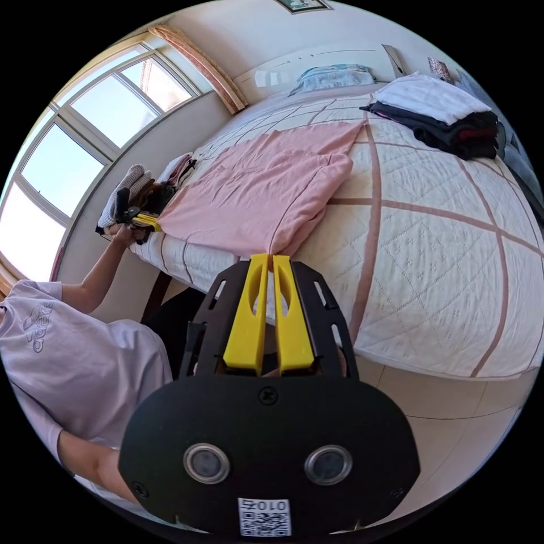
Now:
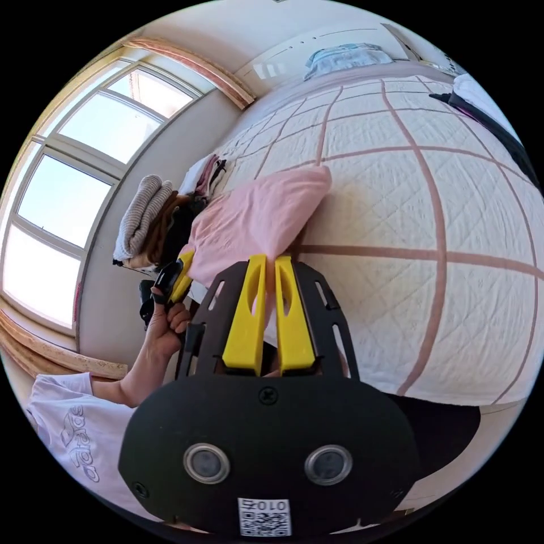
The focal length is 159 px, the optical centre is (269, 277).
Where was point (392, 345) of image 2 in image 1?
[223, 255]
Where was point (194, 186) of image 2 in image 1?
[167, 177]
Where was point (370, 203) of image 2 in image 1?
[241, 186]
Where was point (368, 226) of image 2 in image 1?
[233, 198]
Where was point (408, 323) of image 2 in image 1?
[231, 241]
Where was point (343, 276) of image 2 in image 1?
[213, 224]
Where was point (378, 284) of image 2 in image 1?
[225, 225]
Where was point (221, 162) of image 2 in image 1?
[192, 161]
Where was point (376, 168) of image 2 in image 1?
[258, 166]
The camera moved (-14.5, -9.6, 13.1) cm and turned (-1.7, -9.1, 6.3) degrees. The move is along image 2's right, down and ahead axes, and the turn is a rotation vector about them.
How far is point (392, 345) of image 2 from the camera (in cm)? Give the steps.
Same point in image 1: (223, 255)
Lens distortion: too large to triangulate
Estimated depth ≈ 10.9 cm
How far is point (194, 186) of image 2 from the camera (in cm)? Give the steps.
Same point in image 1: (167, 177)
Lens distortion: too large to triangulate
Estimated depth ≈ 44.5 cm
